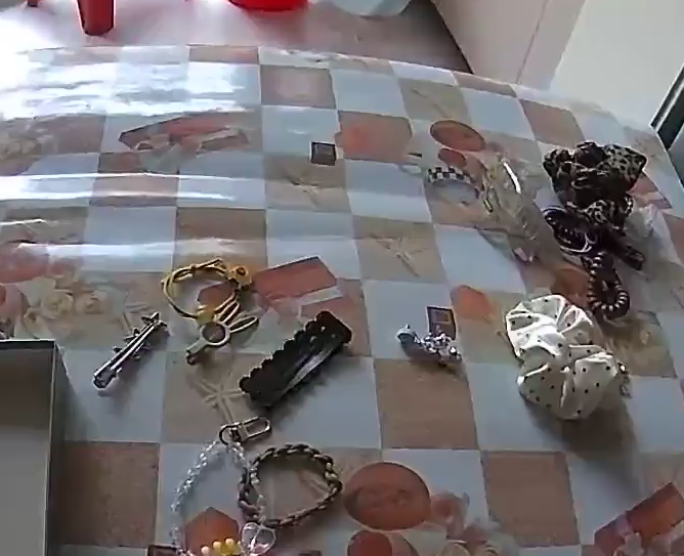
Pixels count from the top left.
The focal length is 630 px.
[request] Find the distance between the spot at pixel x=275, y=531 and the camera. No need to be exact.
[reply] ~33 cm
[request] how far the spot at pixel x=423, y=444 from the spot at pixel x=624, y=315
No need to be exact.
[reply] ~22 cm
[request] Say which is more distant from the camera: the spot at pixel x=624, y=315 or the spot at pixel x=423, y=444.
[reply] the spot at pixel x=624, y=315
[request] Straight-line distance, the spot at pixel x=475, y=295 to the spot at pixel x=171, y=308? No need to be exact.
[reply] ~22 cm
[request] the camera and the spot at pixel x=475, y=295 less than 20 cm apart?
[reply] no
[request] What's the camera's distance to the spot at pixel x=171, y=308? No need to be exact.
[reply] ~41 cm
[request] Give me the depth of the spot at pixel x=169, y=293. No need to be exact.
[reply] ~42 cm
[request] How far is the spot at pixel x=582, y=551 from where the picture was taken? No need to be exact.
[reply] ~36 cm
